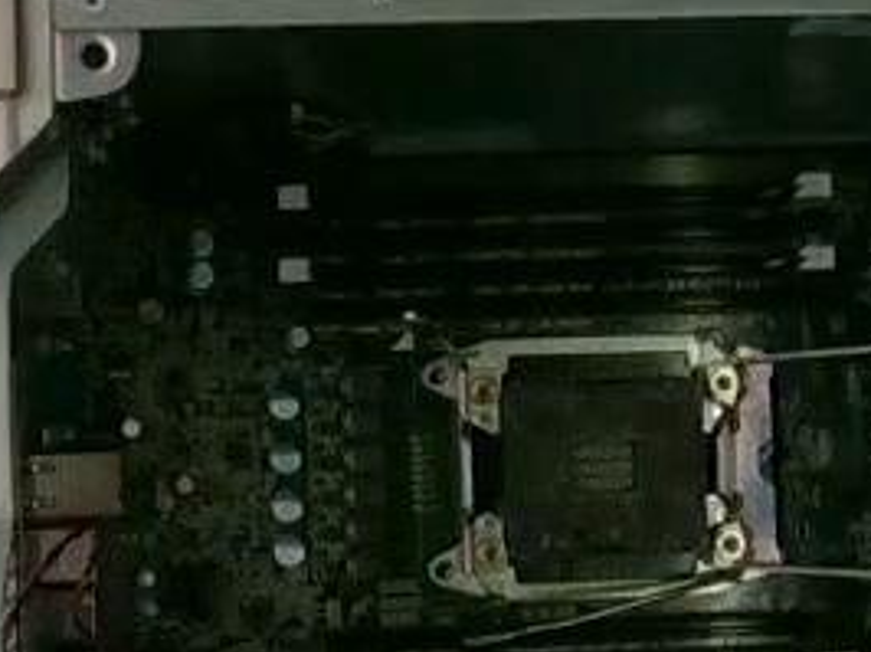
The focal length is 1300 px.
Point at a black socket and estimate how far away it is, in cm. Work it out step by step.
Position in the image: (577, 463)
Endpoints: (605, 355), (605, 578)
Span in pixels = 578 − 355 = 223 px
Real span ≈ 6.4 cm
Distance = focal length × real span ÷ span in pixels = 1300 × 6.4 ÷ 223 = 37.3 cm
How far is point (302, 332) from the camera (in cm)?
36.6
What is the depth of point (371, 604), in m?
0.373
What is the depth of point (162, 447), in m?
0.372
